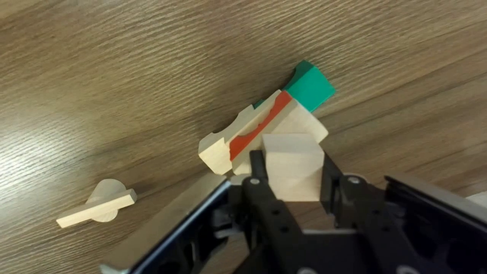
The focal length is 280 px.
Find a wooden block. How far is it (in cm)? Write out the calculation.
Pixel: (293, 151)
Opposite edges: (293, 133), (293, 201)
Size in the image = 201 − 133 = 68 px
Actual size ≈ 3.9 cm
Depth = focal length × actual size ÷ size in the image = 280 × 3.9 ÷ 68 = 16.1 cm
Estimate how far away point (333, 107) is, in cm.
26.6
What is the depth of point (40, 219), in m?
0.295
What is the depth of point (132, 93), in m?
0.245
